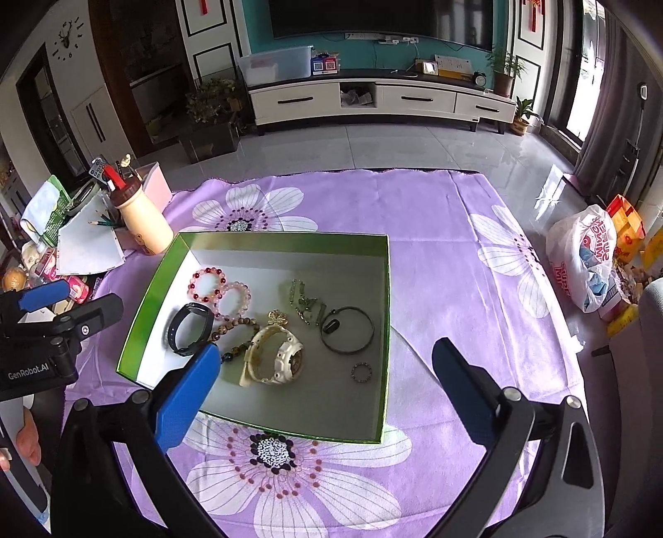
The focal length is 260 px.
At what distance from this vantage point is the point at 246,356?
25.1cm

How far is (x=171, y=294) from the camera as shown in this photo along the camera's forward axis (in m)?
0.295

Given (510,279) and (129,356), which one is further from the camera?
(510,279)

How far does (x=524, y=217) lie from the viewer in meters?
1.027

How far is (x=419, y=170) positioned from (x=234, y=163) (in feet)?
4.381

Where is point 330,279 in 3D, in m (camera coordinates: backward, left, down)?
(-0.324, -0.004, 0.014)

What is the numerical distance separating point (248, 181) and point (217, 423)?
443mm

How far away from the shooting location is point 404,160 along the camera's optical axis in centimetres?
131.7

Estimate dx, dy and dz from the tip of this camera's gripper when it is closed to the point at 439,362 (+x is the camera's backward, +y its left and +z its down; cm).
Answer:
(3.1, -4.7, 0.4)

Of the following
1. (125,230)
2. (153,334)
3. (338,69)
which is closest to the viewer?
(153,334)

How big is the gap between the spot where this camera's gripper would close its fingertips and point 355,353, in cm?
14.8

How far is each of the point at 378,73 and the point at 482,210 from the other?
1.598 metres

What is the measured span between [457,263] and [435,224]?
3.19 inches

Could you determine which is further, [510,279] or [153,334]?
[510,279]

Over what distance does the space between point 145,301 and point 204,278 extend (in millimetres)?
107

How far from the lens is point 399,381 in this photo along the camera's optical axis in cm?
24.4

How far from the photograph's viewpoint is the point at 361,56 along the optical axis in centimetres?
138.4

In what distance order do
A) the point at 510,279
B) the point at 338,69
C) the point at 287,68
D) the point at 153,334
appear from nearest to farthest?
the point at 153,334 → the point at 510,279 → the point at 287,68 → the point at 338,69

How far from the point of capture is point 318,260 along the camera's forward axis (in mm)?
314

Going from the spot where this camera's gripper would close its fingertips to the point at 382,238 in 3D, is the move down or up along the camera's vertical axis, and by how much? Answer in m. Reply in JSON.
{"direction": "up", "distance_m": 0.070}

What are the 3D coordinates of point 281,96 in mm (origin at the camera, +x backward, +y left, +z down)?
(-1390, 309, -1142)

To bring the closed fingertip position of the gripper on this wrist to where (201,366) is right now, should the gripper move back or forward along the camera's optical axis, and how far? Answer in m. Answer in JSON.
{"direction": "back", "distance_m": 0.039}

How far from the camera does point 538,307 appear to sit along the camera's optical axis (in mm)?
268

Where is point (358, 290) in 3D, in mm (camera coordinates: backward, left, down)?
(-312, -38, 26)

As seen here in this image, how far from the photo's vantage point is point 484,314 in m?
0.278

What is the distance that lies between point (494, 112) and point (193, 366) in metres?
2.269

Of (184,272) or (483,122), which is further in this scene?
(483,122)
